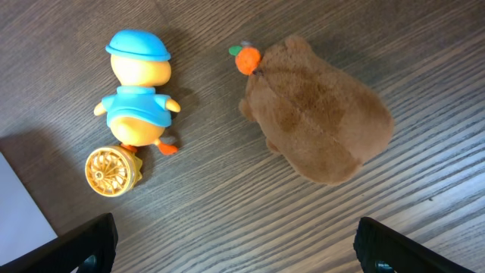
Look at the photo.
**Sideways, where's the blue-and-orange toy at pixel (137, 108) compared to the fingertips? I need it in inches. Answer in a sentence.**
The lateral move that lines the hand up with the blue-and-orange toy at pixel (137, 108) is 3.5 inches left.

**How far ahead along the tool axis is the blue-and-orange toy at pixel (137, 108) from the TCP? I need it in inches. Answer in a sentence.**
The approach depth from the fingertips to the blue-and-orange toy at pixel (137, 108) is about 5.0 inches.

